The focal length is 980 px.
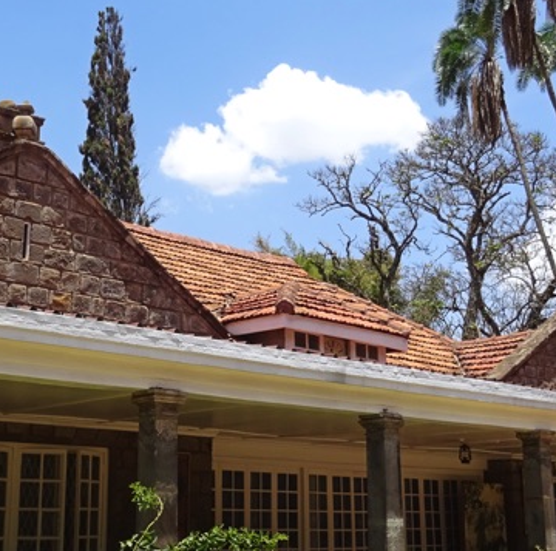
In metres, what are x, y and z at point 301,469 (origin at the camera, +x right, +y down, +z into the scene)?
(0.32, 2.59, 13.04)

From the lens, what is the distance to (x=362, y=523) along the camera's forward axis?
13.7 meters

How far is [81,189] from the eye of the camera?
1085 cm

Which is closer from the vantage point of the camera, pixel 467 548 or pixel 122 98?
pixel 467 548

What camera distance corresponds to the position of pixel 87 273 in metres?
10.8

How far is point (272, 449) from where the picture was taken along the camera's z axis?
12.6m

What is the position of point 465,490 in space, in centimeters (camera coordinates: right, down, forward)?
(284, 325, 1474)

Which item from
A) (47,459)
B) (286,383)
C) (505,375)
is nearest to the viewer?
(286,383)

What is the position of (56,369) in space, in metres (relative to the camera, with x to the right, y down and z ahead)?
(-1.63, 0.69, 7.33)

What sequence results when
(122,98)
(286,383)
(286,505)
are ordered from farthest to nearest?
(122,98) → (286,505) → (286,383)

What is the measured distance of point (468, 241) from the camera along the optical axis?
3388cm

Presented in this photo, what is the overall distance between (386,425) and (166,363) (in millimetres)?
2692

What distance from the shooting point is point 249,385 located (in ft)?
27.8

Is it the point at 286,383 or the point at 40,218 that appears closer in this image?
the point at 286,383

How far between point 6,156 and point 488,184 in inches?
1008

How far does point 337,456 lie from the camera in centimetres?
1336

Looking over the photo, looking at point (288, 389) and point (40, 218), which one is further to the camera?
point (40, 218)

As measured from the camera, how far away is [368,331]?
45.9 feet

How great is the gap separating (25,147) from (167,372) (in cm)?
373

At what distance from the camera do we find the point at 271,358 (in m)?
8.28

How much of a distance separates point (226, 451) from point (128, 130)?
26601mm

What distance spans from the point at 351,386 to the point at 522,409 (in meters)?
2.71

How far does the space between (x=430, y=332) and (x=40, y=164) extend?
1009 cm
